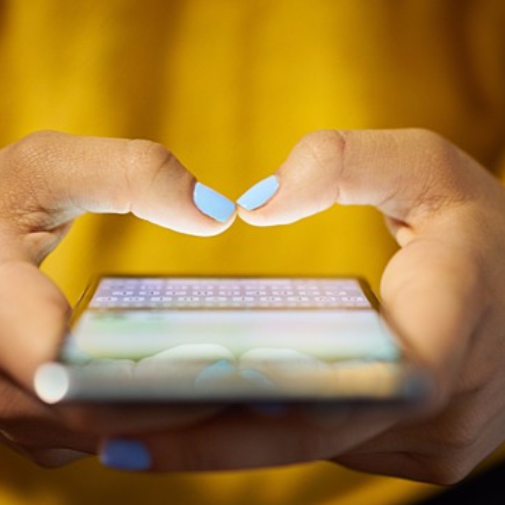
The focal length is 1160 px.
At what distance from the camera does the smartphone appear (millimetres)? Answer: 235 mm
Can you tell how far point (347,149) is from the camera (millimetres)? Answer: 256 mm
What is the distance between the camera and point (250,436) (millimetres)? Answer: 220 mm
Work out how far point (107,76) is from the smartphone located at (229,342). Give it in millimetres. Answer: 87 mm
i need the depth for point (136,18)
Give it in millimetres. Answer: 284 mm
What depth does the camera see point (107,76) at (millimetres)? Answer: 285 mm
